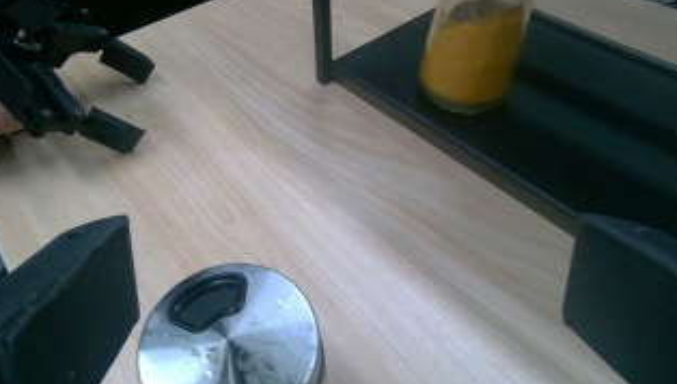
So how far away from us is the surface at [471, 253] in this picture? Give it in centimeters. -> 25.6 cm.
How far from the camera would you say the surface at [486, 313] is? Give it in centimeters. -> The camera is 23.2 cm from the surface at [486, 313].
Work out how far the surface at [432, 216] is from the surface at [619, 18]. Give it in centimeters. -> 29.2 cm or so.
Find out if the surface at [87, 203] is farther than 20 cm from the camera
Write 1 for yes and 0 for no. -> 1
